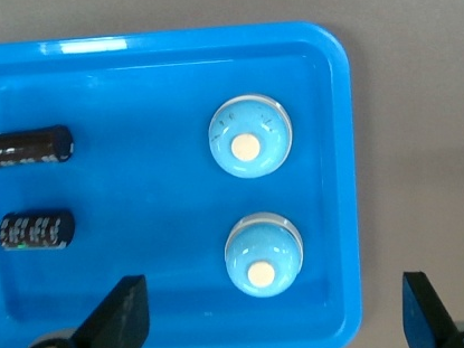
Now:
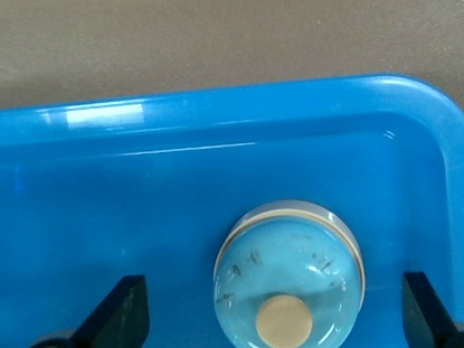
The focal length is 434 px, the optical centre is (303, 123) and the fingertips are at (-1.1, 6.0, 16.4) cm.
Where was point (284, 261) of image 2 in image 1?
[246, 118]
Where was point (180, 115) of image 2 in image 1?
[189, 42]
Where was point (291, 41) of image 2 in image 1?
[253, 2]
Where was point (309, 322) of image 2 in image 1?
[258, 147]
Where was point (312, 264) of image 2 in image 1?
[261, 120]
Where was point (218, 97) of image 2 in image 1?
[211, 32]
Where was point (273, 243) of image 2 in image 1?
[241, 110]
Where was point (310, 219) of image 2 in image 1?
[261, 101]
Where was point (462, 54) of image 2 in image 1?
[348, 12]
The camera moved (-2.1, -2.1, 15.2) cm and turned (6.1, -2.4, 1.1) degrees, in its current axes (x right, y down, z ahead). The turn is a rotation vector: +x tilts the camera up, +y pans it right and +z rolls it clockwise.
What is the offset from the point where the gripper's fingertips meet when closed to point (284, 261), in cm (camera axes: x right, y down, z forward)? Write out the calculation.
Same point in image 1: (246, 118)
Lens distortion: small
With the camera's turn undone = (246, 118) rotated by (-6.1, 2.4, -1.1) degrees = (265, 165)
Shift in y = 165 − 261 = -96 px
Pixels from centre = 165 − 123 = 42 px
Depth = (focal length × move down − pixels from centre × move ahead) / shift = (434 × (-2.1) − 42 × 15.2) / (-96) = (-911.4 − 638.4) / (-96) = -1549.8 / (-96) = 16.1 cm
Right of the camera = (x − centre x) × depth / focal length = (284 − 303) × 16.1 / 434 = -0.7 cm
Down from the camera = (y − centre y) × depth / focal length = (261 − 123) × 16.1 / 434 = 5.1 cm
Offset = (right, down, depth) − fingertips = (-0.7, 5.1, 16.1) − (-1.1, 6.0, 16.4) = (0.4, -0.9, -0.3) cm
Would closing now pinch that exact spot? yes
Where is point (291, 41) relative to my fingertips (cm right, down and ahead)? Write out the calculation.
Same point in image 1: (253, 2)
Lens distortion: small
With the camera's turn undone = (253, 2) rotated by (-6.1, 2.4, -1.1) degrees = (270, 52)
Shift in x = 270 − 291 = -21 px
Pixels from centre = 270 − 303 = -33 px
Depth = (focal length × move right − pixels from centre × move ahead) / shift = (434 × (-2.1) − (-33) × 15.2) / (-21) = (-911.4 − (-501.6)) / (-21) = -409.8 / (-21) = 19.5 cm
Right of the camera = (x − centre x) × depth / focal length = (291 − 303) × 19.5 / 434 = -0.5 cm
Down from the camera = (y − centre y) × depth / focal length = (41 − 123) × 19.5 / 434 = -3.7 cm
Offset = (right, down, depth) − fingertips = (-0.5, -3.7, 19.5) − (-1.1, 6.0, 16.4) = (0.6, -9.7, 3.1) cm
Would closing now pinch that exact spot? no
